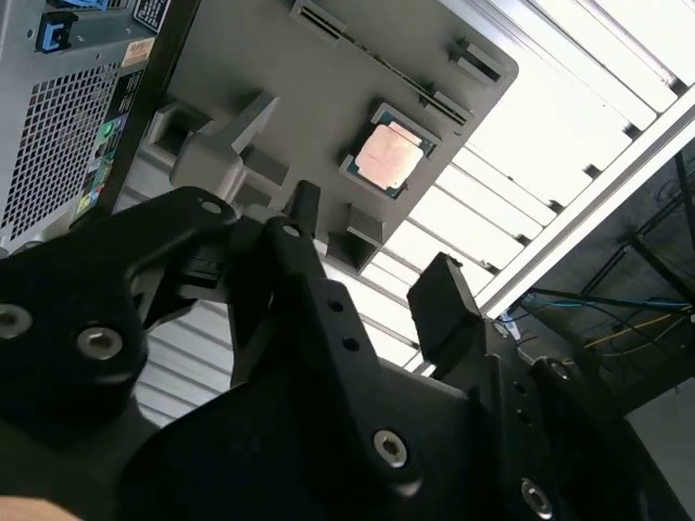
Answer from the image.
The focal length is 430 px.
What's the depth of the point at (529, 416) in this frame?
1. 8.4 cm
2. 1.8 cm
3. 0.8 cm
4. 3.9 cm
1.

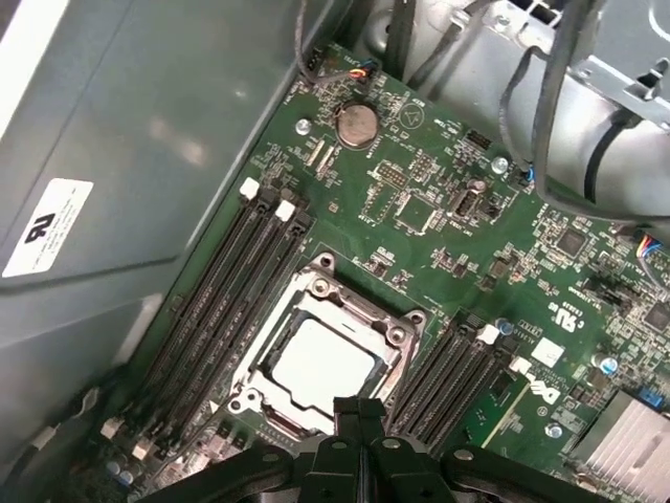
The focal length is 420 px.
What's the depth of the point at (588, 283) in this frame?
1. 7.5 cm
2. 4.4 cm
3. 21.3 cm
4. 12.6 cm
3.

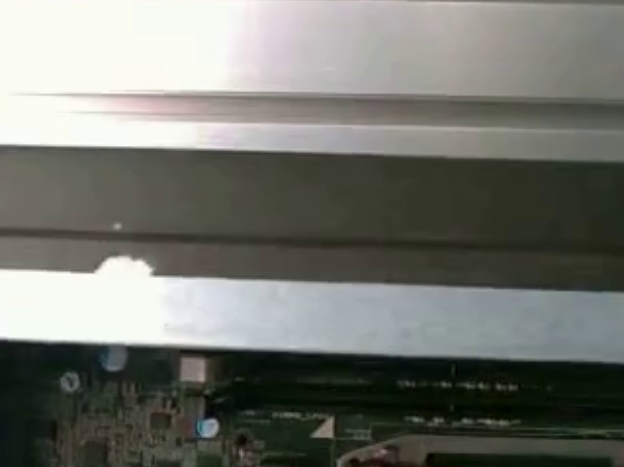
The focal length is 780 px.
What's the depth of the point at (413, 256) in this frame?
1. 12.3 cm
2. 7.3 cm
2.

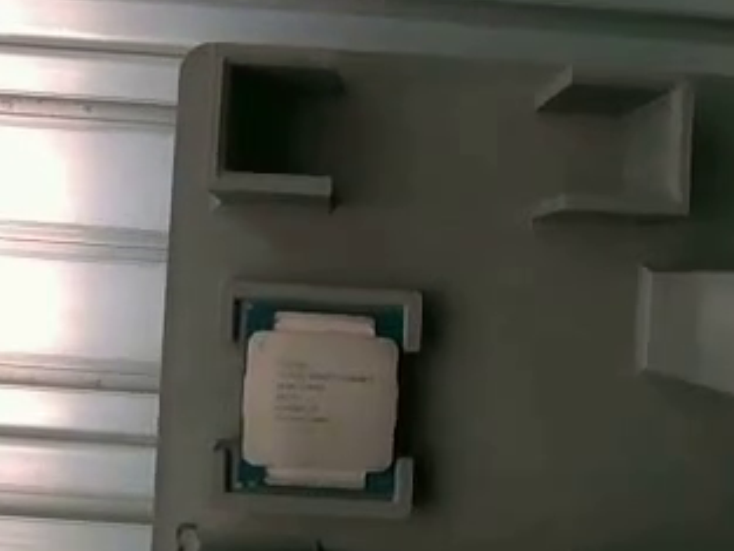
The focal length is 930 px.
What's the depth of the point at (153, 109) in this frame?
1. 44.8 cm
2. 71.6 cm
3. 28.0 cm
3.

